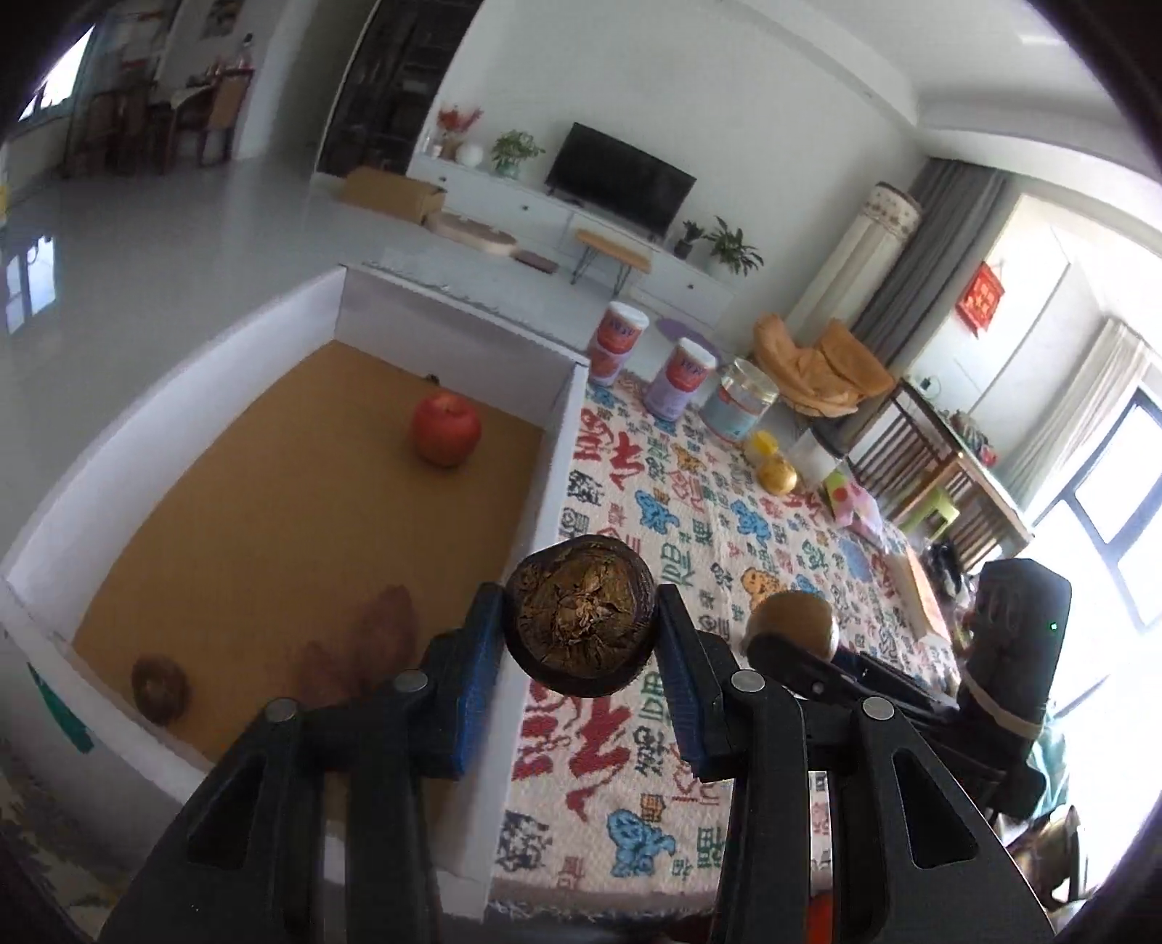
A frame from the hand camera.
Question: Which is it in the photo: is the yellow fruit at 776,476 to the left or to the right of the dark wrinkled fruit at 579,601?
Answer: right

Question: From this view, does the dark wrinkled fruit at 579,601 appear narrower than 15 millimetres?
Answer: no

Question: If the robot picked up the yellow fruit at 776,476 and set it down at the dark wrinkled fruit at 579,601, would the object move farther from the camera or closer to the camera?
Answer: closer

